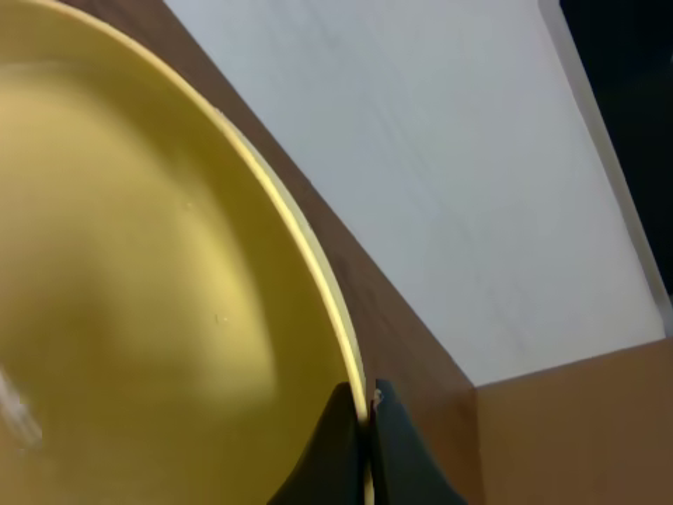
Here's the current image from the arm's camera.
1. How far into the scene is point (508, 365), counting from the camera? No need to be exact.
88 cm
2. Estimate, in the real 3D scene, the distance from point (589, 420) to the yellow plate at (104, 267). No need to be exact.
83 cm
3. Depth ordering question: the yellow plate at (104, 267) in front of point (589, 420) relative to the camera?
Yes
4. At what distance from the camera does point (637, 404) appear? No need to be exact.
71 cm
